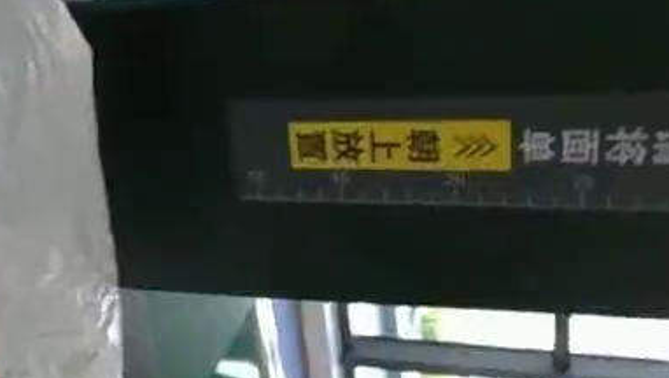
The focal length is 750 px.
1. Straight-line distance, pixel (375, 272) to pixel (585, 272) (cm)? Format: JSON
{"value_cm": 7.5}
2. What is the depth value of pixel (585, 272) (cm)? Format: JSON
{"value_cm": 27.7}
3. From this vantage point, how far off is pixel (254, 14) (cm)? Format: JSON
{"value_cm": 27.1}
4. Please compare pixel (349, 27) and pixel (128, 223) and say which is nearer to the camera. Format: JSON
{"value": "pixel (349, 27)"}
5. Please report the distance between the lens and pixel (375, 272). [cm] Format: JSON
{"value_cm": 29.9}
6. How far does the camera sit from pixel (230, 174) (cm)? Format: JSON
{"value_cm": 29.9}
7. Along the viewing direction, how far away is pixel (170, 112) (cm)? Format: JSON
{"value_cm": 29.5}
8. What distance separates pixel (254, 14) from pixel (230, 174) (cm)? Format: JSON
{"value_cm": 6.6}
